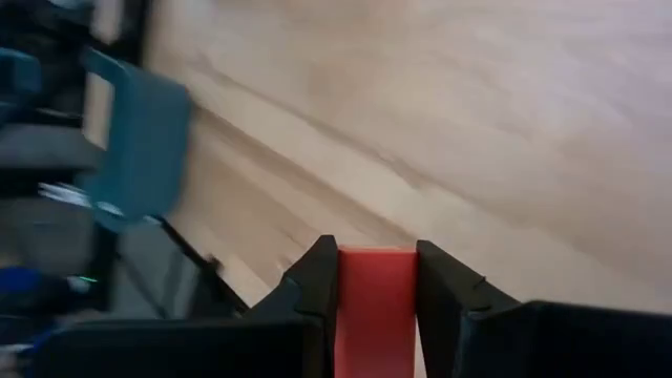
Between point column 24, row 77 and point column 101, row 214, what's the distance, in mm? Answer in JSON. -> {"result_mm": 2137}
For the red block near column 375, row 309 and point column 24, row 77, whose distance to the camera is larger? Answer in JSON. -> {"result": "point column 24, row 77"}
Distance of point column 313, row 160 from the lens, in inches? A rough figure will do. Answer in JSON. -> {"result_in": 13}
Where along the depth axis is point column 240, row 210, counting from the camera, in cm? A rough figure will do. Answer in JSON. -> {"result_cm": 39}
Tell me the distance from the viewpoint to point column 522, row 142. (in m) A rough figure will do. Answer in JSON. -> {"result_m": 0.21}
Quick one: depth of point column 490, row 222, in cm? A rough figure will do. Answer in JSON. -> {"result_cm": 23}
